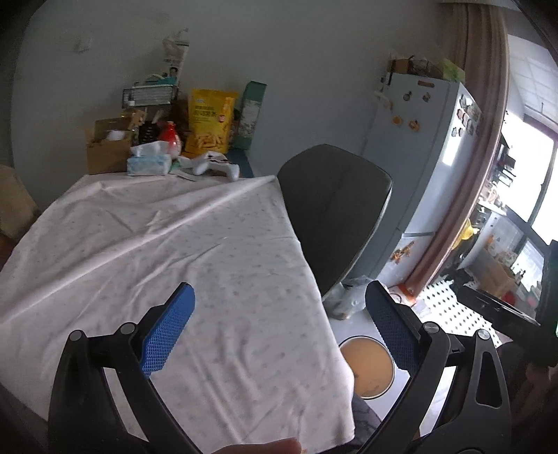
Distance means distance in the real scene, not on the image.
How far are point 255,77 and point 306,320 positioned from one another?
1.09m

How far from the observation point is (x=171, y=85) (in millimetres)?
711

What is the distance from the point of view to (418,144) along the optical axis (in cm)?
86.2

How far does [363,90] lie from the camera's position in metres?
1.03

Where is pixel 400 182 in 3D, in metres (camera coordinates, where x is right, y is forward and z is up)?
(0.652, 1.003, 0.220)

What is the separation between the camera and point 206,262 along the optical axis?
36.5cm

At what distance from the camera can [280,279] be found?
372mm

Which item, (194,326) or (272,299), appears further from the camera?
(272,299)

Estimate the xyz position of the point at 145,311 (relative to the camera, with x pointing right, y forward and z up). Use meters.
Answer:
(-0.192, 0.247, -0.126)

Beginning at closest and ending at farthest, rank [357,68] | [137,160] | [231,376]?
[231,376], [137,160], [357,68]

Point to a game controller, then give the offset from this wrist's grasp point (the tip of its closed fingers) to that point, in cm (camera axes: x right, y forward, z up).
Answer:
[216, 166], offset (-20.0, 52.9, 22.1)

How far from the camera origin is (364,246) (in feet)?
2.06

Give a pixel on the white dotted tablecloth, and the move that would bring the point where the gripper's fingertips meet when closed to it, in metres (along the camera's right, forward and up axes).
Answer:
(174, 244), offset (-0.198, 0.246, -0.006)

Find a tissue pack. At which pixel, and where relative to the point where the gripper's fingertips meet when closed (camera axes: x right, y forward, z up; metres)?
[148,164], offset (-0.400, 0.426, 0.217)

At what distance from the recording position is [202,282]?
325 millimetres

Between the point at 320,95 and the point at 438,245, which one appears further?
the point at 438,245

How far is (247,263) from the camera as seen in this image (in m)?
0.39

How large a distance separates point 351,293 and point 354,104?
109.4cm

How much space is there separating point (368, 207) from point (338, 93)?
31.00 inches

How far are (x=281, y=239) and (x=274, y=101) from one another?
0.86 meters
